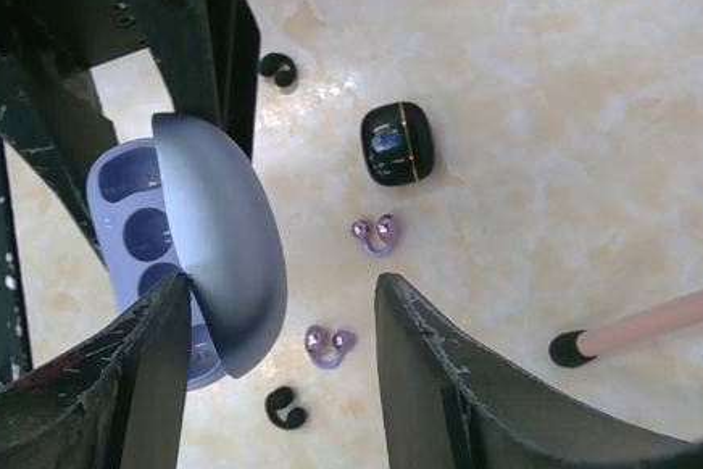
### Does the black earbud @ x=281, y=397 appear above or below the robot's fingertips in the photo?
Below

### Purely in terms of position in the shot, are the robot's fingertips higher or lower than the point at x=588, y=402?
Higher

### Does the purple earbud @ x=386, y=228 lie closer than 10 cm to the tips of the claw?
No

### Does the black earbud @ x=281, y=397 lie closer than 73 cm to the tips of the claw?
Yes

